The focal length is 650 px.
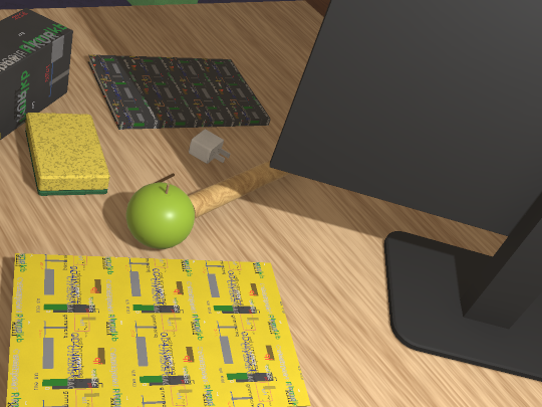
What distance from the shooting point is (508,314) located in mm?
673

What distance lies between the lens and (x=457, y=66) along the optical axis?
20.77 inches

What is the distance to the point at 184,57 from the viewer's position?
897 mm

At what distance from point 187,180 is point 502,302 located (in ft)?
1.193

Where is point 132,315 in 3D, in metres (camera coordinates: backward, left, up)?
(-0.552, 0.117, -0.095)

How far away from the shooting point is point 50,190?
0.646 metres

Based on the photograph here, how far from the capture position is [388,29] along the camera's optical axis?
20.17 inches

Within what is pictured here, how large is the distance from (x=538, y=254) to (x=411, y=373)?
0.551 ft

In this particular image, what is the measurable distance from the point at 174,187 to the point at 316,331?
0.637 feet

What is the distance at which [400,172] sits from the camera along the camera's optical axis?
0.598 meters

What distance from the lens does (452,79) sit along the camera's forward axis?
535 millimetres

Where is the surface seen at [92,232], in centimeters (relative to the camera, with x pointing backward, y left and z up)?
(-63.0, 17.1, -2.8)

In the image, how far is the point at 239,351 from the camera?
55.6cm

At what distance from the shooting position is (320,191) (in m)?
0.786

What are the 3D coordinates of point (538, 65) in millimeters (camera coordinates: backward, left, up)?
(-522, -215, 110)
